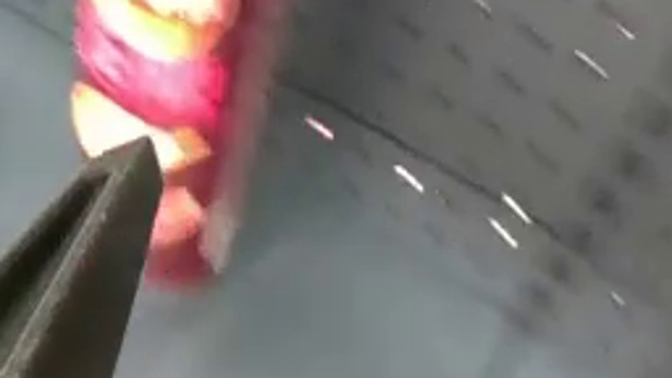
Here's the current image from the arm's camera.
[request] Give me the range from the camera to point 589,332.
[reply] ~43.0 cm
[request] Estimate the camera's range to point 195,208.
[reply] ~38.6 cm
[request] What's the depth of point 668,153 in this frame?
[reply] ~35.1 cm
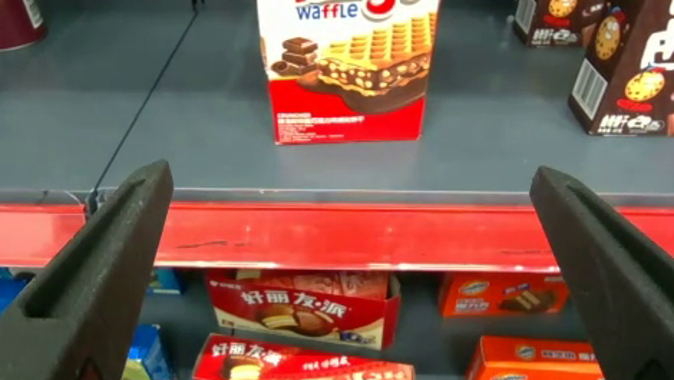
[request] Give me the range from the camera to point 402,221.
[reply] ~28.3 cm
[request] Estimate the camera's range to the waffle box at 350,27.
[reply] ~28.9 cm
[request] What's the depth of point 135,254 in this frame?
[reply] ~9.6 cm
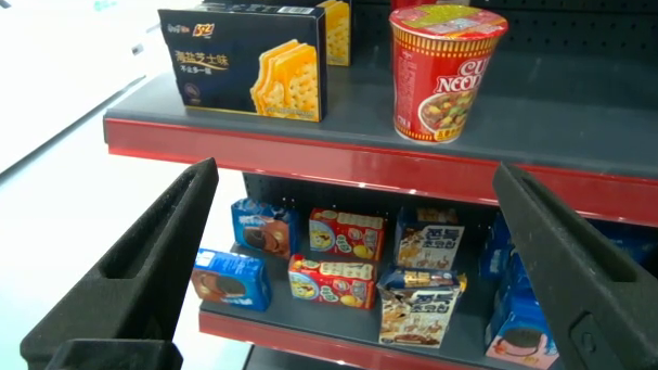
[request] Give me the range from the camera to the cup noodle at 444,68.
[reply] ~26.3 cm
[request] Estimate the camera's range to the black cracker box at 252,63.
[reply] ~31.5 cm
[request] What's the depth of point 633,90 in this frame?
[reply] ~40.8 cm
